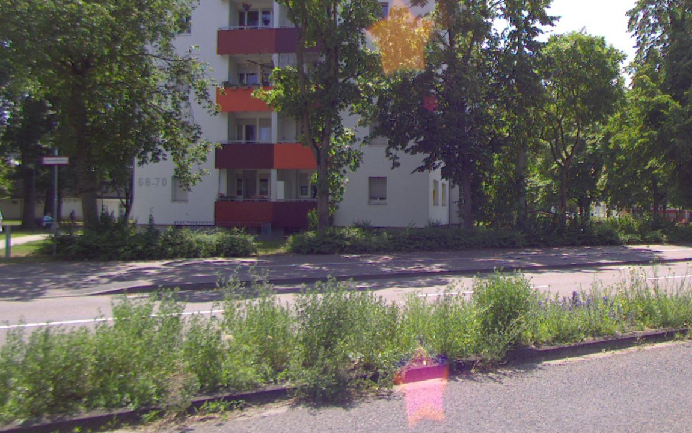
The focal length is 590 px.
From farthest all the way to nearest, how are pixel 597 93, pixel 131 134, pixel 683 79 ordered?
pixel 683 79 > pixel 597 93 > pixel 131 134

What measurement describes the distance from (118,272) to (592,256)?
486 inches

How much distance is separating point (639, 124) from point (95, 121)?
75.6 feet

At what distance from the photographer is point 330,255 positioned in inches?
667

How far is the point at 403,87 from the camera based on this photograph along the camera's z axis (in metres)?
19.2

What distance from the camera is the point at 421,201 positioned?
27453 millimetres

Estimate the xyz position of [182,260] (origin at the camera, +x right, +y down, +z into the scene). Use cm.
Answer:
(-401, 104, 1568)

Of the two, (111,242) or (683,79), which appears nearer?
(111,242)

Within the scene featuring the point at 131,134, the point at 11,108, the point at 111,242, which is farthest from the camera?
the point at 11,108

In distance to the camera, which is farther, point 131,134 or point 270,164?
point 270,164

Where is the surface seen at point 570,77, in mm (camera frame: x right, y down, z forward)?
(8754, -5178, 21920)

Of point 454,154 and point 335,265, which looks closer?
point 335,265

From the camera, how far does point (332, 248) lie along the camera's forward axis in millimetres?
18592

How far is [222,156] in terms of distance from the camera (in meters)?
29.7

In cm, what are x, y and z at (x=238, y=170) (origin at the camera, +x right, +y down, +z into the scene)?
(-527, -227, 3090)

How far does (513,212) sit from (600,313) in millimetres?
16657

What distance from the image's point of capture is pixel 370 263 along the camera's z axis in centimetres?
1509

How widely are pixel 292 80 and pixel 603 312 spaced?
1580 centimetres

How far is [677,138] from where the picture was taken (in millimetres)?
23404

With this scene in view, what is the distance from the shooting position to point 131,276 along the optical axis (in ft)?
41.8

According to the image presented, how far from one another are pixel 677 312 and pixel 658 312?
25 cm

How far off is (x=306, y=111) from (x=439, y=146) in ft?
15.8

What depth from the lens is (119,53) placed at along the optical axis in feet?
60.5
